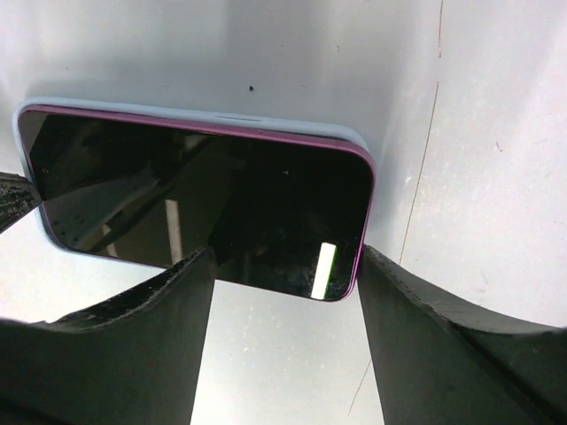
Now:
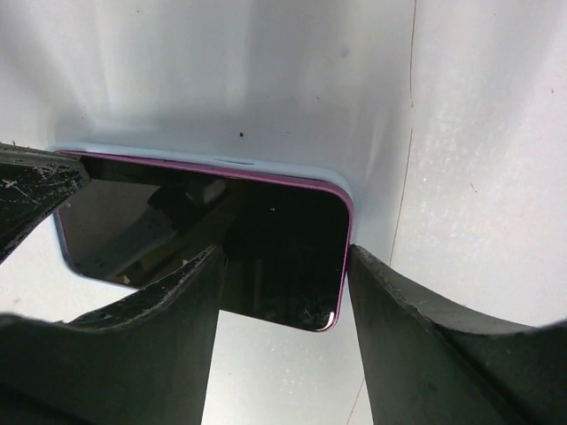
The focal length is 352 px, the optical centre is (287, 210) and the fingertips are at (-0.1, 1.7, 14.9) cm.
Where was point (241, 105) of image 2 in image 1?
[248, 52]
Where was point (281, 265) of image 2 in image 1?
[295, 230]
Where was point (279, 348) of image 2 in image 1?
[285, 324]
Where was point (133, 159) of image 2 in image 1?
[119, 117]
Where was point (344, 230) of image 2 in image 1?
[366, 195]
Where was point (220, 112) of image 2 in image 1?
[220, 58]
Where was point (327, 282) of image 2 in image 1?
[344, 251]
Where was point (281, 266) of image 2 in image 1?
[295, 231]
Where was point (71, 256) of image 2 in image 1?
[52, 226]
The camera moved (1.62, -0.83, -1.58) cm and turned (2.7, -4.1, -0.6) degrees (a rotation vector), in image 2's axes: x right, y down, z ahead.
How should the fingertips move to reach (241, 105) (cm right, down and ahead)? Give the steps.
Match in image 1: (248, 52)
Lens distortion: small
With the camera's turn undone = (248, 52) rotated by (-2.7, 4.1, 0.6) degrees = (275, 72)
Parallax in x = 275 − 241 = 34 px
Pixels from centre = 275 − 287 = -12 px
Depth = (focal length × move right − pixels from centre × move ahead) / parallax = (352 × 1.62 − (-12) × (-1.58)) / 34 = (570.24 − 18.96) / 34 = 551.28 / 34 = 16.2 cm
Right of the camera = (x − centre x) × depth / focal length = (241 − 287) × 16.2 / 352 = -2.1 cm
Down from the camera = (y − centre y) × depth / focal length = (105 − 210) × 16.2 / 352 = -4.8 cm
Offset = (right, down, depth) − fingertips = (-2.1, -4.8, 16.2) − (-0.1, 1.7, 14.9) = (-2.0, -6.5, 1.3) cm
Between the fingers? no
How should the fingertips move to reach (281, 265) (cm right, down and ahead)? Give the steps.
Match in image 1: (295, 230)
Lens distortion: small
With the camera's turn undone = (295, 230) rotated by (-2.7, 4.1, 0.6) degrees = (320, 247)
Parallax in x = 320 − 281 = 39 px
Pixels from centre = 320 − 287 = 33 px
Depth = (focal length × move right − pixels from centre × move ahead) / parallax = (352 × 1.62 − 33 × (-1.58)) / 39 = (570.24 − (-52.14)) / 39 = 622.38 / 39 = 16.0 cm
Right of the camera = (x − centre x) × depth / focal length = (281 − 287) × 16.0 / 352 = -0.3 cm
Down from the camera = (y − centre y) × depth / focal length = (265 − 210) × 16.0 / 352 = 2.5 cm
Offset = (right, down, depth) − fingertips = (-0.3, 2.5, 16.0) − (-0.1, 1.7, 14.9) = (-0.2, 0.8, 1.1) cm
Between the fingers? maybe
